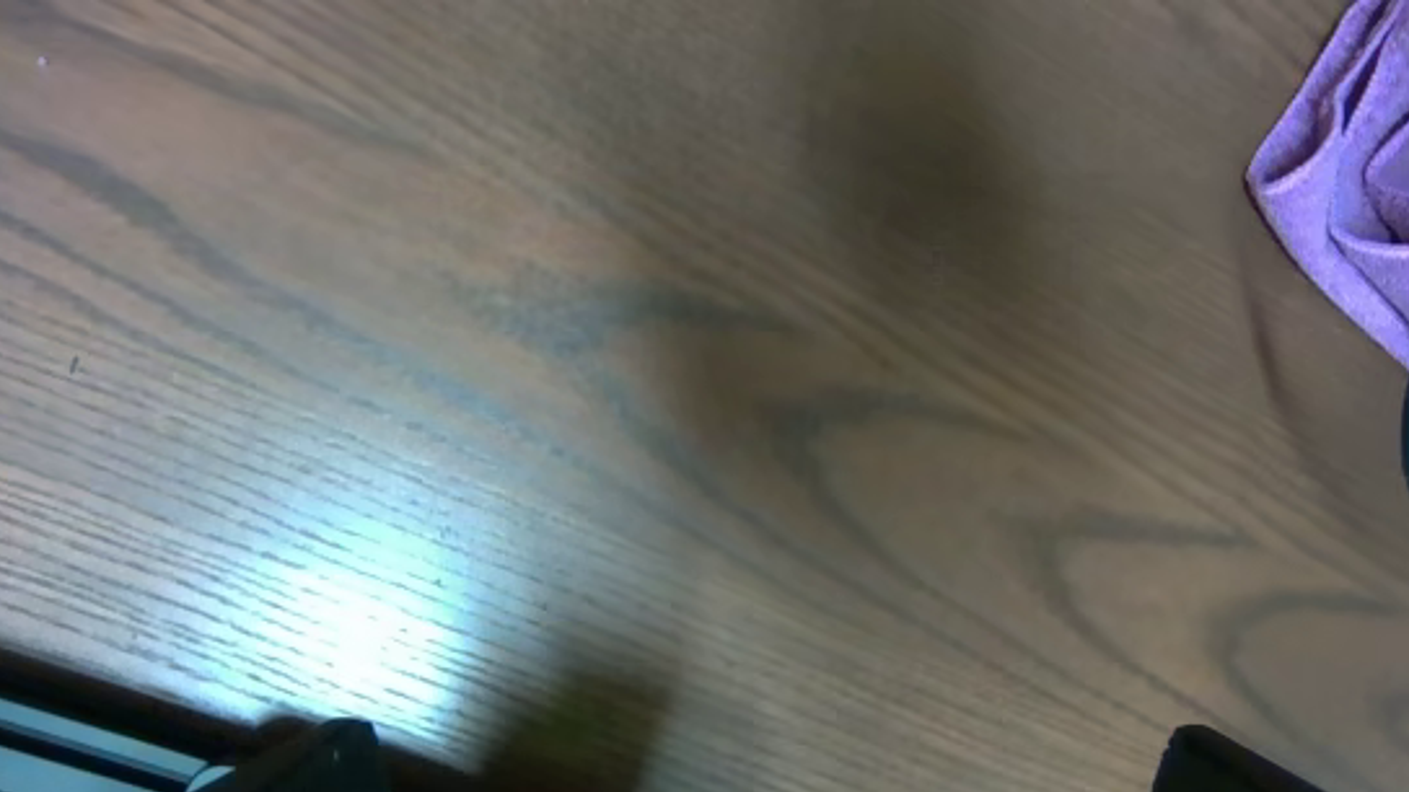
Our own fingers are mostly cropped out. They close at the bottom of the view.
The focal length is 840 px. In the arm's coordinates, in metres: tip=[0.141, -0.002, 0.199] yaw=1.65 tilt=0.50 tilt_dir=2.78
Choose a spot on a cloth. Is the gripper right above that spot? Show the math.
Cloth: pixel (1394, 190)
Spot straight below the gripper: (624, 555)
Gap right in the image ≈ 0.310 m
Gap up in the image ≈ 0.147 m
Image right, in the arm's axes = (cos(yaw), sin(yaw)) = (cos(1.65), sin(1.65)) = (-0.079, 0.997)
Image up, in the arm's axes = (-sin(yaw), cos(yaw)) = (-0.997, -0.079)
Move = gap right × image right + gap up × image up = 0.310 × (-0.079, 0.997) + 0.147 × (-0.997, -0.079) = (-0.171, 0.297) m
Target = tip + move = (0.141, -0.002) + (-0.171, 0.297) = (-0.030, 0.295) m
Length of the move = √((-0.171)² + 0.297²) = 0.343 m
Lined up (within 0.02 m)? 0.343 ≥ 0.02, so no
